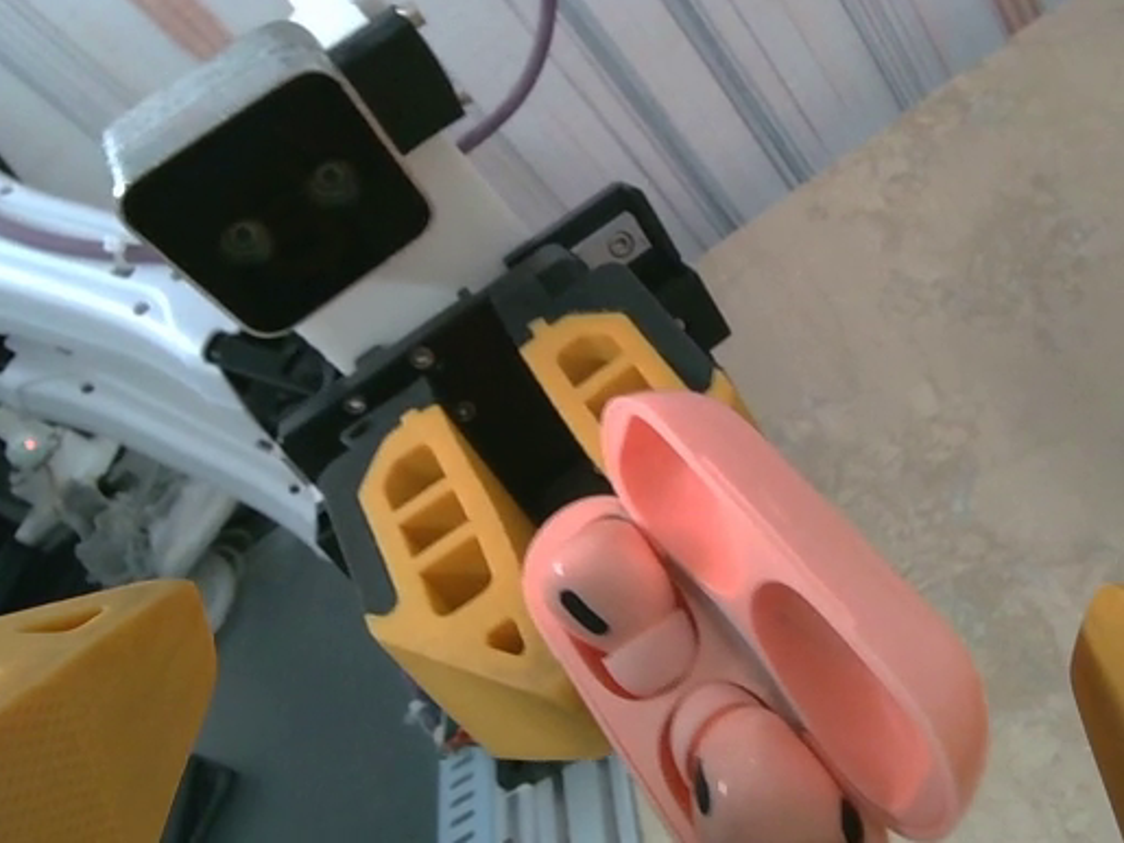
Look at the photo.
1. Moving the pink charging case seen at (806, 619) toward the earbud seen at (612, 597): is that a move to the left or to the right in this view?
left
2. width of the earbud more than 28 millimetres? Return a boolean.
false
